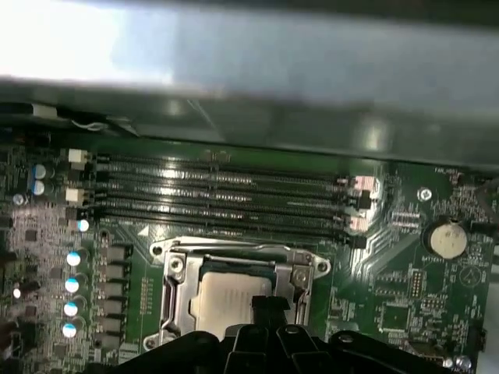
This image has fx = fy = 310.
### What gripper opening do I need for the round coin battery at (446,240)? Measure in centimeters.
~2 cm.

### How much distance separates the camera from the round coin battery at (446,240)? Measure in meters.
~0.17 m.

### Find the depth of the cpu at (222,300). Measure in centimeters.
~17 cm.

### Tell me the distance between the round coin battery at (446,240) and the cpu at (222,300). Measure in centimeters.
~13 cm.

